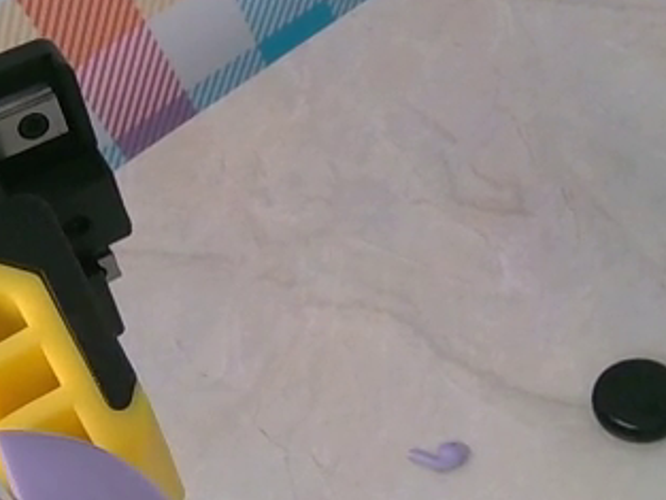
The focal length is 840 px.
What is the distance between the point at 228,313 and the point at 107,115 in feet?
0.969

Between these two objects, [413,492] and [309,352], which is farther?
[309,352]

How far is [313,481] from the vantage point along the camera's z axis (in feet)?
1.662

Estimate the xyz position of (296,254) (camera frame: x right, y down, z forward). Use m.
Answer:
(-0.028, 0.004, 0.635)

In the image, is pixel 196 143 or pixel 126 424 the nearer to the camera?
pixel 126 424

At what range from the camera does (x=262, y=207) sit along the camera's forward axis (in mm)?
679

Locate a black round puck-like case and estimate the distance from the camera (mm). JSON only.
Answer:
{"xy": [639, 398], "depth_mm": 460}

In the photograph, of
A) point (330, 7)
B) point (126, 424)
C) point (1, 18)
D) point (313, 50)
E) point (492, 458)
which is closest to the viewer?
point (126, 424)

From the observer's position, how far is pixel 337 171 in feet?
2.229

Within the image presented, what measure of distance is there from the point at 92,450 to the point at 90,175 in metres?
0.073

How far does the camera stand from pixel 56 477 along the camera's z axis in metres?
0.101

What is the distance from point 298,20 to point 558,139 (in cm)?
35.1

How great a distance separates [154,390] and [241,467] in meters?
0.100

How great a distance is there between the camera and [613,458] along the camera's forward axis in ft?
1.511

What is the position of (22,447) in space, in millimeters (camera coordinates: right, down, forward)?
(-40, 25, 104)

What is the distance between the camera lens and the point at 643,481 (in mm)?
448

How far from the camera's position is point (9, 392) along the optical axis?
121 mm

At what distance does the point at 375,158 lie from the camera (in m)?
0.674
